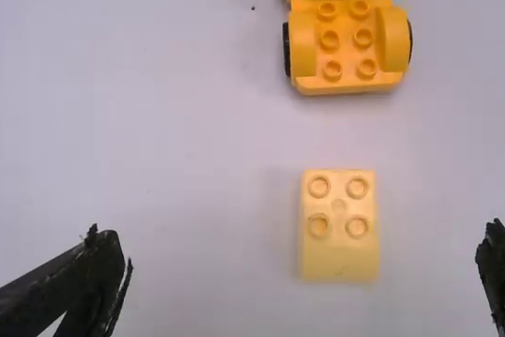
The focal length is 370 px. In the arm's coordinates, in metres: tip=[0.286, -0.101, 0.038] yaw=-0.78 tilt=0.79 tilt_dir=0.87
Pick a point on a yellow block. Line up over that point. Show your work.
Yellow block: pixel (339, 250)
Where the gripper would land: (308, 248)
Offset right in the image ≈ 0.013 m
Offset up in the image ≈ -0.001 m
Image right, in the arm's axes = (cos(yaw), sin(yaw)) = (cos(-0.78), sin(-0.78)) = (0.711, -0.703)
Image up, in the arm's axes = (-sin(yaw), cos(yaw)) = (0.703, 0.711)
Move = offset right * image right + offset up * image up = 0.013 * (0.711, -0.703) + (-0.001) * (0.703, 0.711) = (0.009, -0.010) m
Target = tip + move = (0.286, -0.101) + (0.009, -0.010) = (0.295, -0.111) m
Length of the move = sqrt(0.009^2 + (-0.010)^2) = 0.013 m
Lined up to begin with (within 0.02 m)? 0.013 < 0.02, so yes
